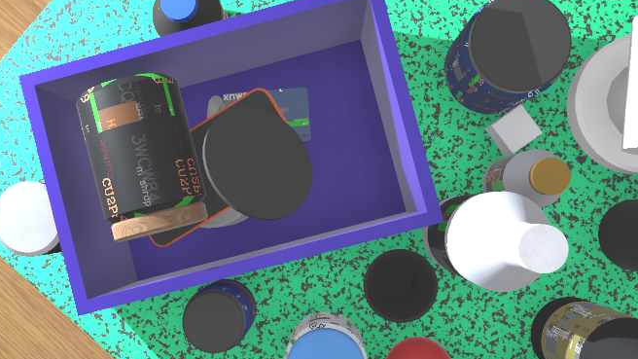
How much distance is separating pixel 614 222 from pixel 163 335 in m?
0.450

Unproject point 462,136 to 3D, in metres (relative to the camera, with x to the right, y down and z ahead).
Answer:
(0.142, -0.043, 0.791)

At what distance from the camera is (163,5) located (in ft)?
2.177

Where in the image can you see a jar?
(142,155)

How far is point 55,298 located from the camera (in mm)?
790

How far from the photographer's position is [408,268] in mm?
782

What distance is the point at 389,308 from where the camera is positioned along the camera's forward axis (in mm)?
730

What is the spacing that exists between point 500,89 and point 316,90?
7.78 inches

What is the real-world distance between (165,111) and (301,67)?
211 millimetres

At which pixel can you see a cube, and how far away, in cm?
(513,130), 75.6 cm

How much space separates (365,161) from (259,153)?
0.573 feet

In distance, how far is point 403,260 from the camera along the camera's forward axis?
2.564ft

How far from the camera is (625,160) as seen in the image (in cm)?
75.3

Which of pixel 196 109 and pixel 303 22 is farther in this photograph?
pixel 196 109

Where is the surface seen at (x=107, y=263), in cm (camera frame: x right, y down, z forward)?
(-19.0, 7.5, 69.9)

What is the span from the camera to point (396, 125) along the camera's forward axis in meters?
0.674

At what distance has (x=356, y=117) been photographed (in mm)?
790

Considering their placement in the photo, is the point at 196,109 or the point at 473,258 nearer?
the point at 473,258

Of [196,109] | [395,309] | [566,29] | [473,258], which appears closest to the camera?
[473,258]

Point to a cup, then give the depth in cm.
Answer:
(401, 285), 78.2 cm
